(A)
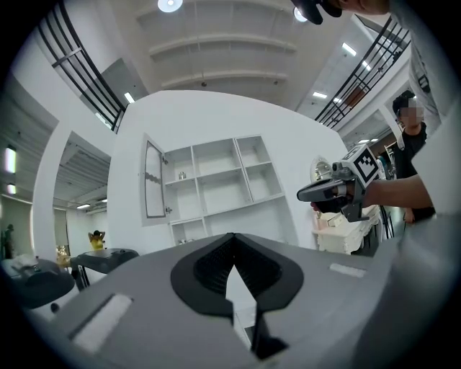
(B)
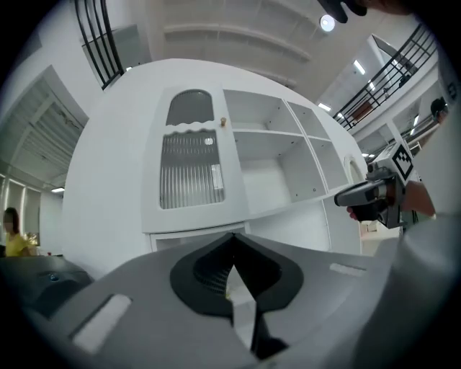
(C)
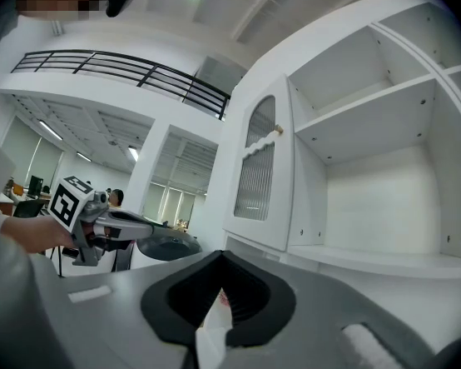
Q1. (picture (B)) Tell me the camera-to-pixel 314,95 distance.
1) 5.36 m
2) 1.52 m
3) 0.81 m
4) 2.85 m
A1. 4) 2.85 m

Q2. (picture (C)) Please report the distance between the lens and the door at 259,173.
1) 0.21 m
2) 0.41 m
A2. 2) 0.41 m

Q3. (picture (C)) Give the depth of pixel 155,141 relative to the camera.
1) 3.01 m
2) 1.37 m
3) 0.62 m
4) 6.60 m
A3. 2) 1.37 m

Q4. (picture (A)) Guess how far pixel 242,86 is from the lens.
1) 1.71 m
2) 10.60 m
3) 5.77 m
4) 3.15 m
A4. 4) 3.15 m

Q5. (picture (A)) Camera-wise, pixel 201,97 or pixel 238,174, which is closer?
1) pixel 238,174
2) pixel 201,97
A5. 1) pixel 238,174

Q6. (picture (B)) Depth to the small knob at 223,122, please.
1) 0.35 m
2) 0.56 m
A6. 1) 0.35 m

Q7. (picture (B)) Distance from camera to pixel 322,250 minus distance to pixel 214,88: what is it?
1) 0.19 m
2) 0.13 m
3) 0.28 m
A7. 2) 0.13 m

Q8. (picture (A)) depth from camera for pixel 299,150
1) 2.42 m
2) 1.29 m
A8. 2) 1.29 m

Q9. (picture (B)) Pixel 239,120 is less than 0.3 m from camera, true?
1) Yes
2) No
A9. 2) No

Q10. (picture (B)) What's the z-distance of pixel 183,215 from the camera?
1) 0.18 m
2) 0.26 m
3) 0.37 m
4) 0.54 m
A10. 2) 0.26 m

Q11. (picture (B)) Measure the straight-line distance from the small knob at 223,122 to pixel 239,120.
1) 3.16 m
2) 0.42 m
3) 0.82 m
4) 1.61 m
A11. 2) 0.42 m

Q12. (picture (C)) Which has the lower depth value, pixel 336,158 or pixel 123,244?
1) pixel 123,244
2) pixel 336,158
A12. 1) pixel 123,244

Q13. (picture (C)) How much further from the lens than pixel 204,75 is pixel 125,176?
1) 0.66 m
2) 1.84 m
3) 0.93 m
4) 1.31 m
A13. 4) 1.31 m

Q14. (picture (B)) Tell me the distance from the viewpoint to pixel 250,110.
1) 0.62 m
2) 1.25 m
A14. 1) 0.62 m

